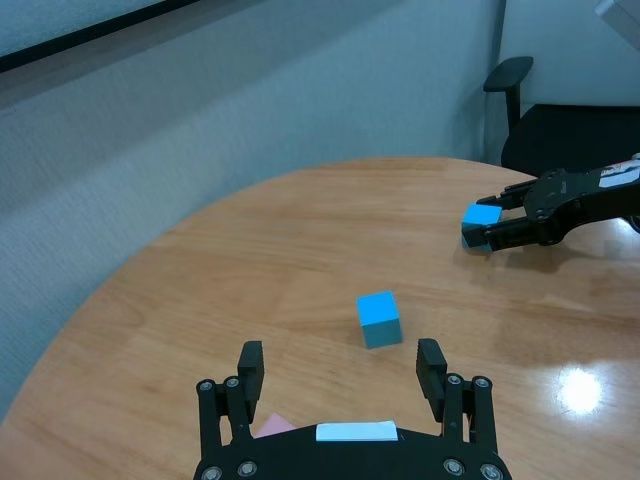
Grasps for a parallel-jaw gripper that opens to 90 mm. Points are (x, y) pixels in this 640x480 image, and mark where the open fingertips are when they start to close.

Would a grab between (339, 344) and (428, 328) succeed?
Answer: Yes

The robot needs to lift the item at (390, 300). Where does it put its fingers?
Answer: [[350, 332], [412, 320]]

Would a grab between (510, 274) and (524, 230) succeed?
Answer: Yes

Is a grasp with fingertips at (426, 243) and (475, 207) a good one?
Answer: No

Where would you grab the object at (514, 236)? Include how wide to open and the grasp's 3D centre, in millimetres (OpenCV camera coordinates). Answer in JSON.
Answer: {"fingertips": [[470, 261], [522, 219]], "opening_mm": 73, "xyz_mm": [163, -4, 349]}

